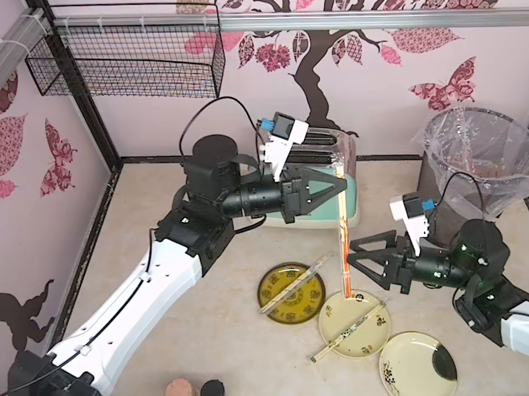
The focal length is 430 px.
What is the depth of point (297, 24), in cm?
95.0
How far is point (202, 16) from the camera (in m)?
0.930
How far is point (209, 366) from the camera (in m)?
0.874
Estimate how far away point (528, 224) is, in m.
1.100
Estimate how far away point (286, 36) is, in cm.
99.8
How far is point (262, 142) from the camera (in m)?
0.601
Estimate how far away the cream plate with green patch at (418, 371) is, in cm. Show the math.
Edges: (378, 371), (457, 371)
Physical size: about 15.4 cm
Apparent size = 457 - 378 = 79 px
Distance from the camera = focal length * physical size / apparent size = 430 * 15.4 / 79 = 83.8 cm
